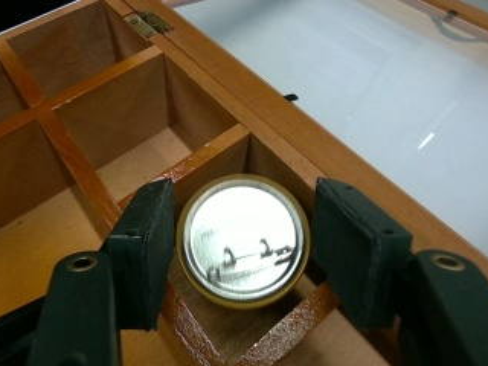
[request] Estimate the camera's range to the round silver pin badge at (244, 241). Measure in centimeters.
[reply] 9.0 centimeters
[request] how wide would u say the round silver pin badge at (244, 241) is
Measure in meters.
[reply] 0.037 meters
